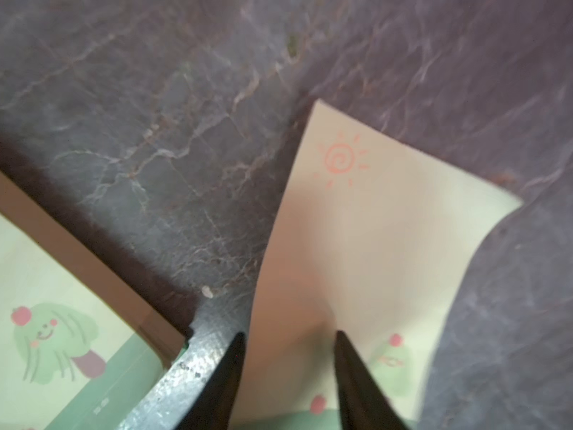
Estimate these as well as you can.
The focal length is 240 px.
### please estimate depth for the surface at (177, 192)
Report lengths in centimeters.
9.5 centimeters

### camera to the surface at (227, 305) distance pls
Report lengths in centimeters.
10.3 centimeters

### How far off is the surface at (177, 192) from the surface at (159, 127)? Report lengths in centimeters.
2.4 centimeters

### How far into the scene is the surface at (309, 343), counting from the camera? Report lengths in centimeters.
10.1 centimeters

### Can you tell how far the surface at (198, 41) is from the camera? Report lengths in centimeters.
8.9 centimeters

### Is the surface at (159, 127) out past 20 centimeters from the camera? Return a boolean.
false

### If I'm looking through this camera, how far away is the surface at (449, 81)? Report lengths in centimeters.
9.8 centimeters

